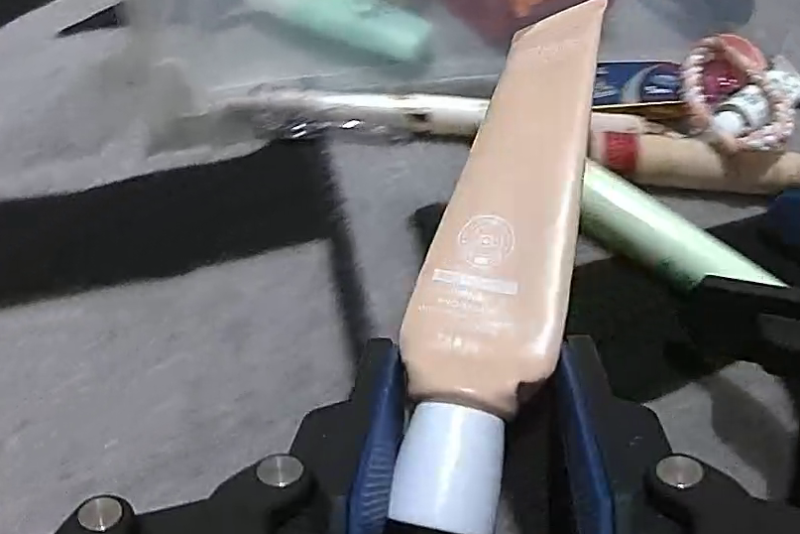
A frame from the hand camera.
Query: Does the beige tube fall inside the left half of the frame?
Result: no
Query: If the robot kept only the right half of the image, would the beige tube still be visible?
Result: yes
